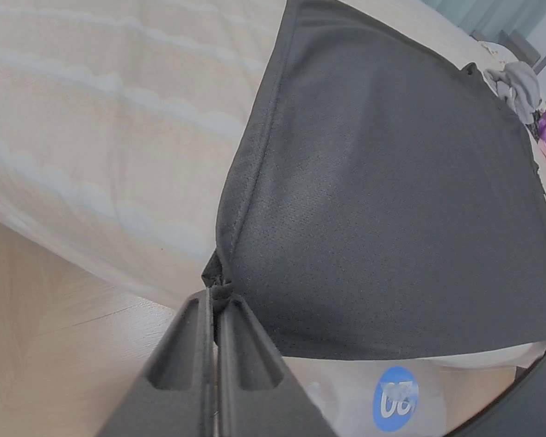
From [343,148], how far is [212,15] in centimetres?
19.4

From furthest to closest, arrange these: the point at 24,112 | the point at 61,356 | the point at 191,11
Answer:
1. the point at 61,356
2. the point at 191,11
3. the point at 24,112

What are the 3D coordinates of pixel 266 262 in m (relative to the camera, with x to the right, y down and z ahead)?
(-0.003, 0.023, 0.125)

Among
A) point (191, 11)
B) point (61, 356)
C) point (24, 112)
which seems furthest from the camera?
point (61, 356)

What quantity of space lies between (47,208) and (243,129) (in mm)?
144

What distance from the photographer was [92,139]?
111 mm

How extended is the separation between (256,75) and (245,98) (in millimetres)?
32

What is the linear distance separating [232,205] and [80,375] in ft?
1.79

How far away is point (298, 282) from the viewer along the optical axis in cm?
13.1

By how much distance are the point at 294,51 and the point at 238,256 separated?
0.19m

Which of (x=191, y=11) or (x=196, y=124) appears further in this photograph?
(x=191, y=11)

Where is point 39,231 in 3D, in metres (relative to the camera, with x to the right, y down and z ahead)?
(-0.215, 0.023, 0.162)

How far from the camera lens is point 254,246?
0.12 metres

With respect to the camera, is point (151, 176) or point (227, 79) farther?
point (227, 79)

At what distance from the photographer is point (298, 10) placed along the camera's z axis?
232 mm

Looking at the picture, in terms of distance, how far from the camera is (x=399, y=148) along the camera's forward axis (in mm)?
188

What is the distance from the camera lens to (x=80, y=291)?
40.1cm

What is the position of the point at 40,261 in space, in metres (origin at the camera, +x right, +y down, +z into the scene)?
(-0.492, 0.120, 0.376)

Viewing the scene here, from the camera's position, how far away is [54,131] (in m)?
0.10

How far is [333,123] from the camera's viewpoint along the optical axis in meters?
0.17

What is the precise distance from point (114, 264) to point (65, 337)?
421mm

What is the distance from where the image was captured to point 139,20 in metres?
0.15

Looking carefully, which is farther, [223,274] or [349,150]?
[349,150]
